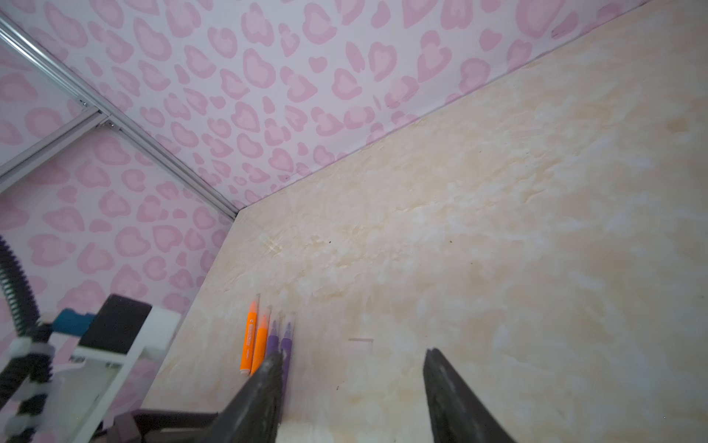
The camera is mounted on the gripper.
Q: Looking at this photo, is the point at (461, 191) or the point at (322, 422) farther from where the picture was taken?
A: The point at (461, 191)
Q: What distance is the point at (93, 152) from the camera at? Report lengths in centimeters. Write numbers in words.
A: Sixty centimetres
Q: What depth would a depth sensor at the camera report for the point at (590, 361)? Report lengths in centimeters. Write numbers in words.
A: Nineteen centimetres
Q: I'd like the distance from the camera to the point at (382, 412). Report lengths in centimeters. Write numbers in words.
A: Twenty-five centimetres
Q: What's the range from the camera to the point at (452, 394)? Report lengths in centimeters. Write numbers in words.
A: Seven centimetres
